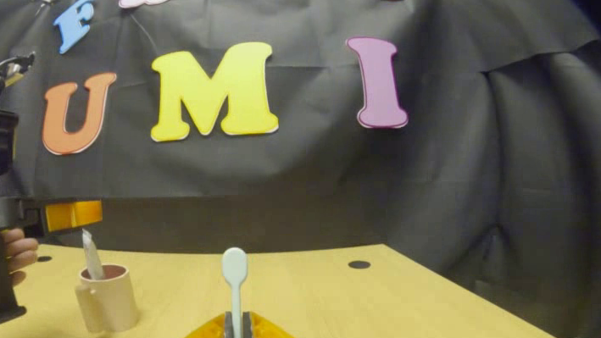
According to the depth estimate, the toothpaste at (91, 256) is twenty-six centimetres from the camera.
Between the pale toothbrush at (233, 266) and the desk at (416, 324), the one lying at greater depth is the desk.
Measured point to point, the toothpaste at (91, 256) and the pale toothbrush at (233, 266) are twenty-six centimetres apart.
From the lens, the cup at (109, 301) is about twenty-five centimetres away.
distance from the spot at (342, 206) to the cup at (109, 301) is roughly sixty centimetres
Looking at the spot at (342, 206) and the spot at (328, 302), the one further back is the spot at (342, 206).
